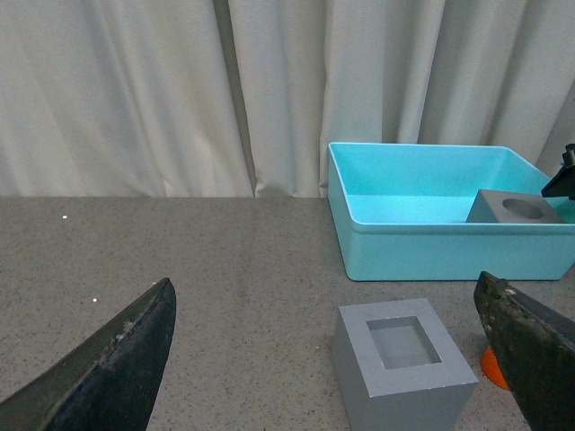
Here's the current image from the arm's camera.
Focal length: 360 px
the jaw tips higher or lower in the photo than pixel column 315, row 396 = Higher
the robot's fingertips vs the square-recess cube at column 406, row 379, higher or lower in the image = Higher
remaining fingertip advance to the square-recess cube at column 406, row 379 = 101 millimeters
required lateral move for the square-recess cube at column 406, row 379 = Right
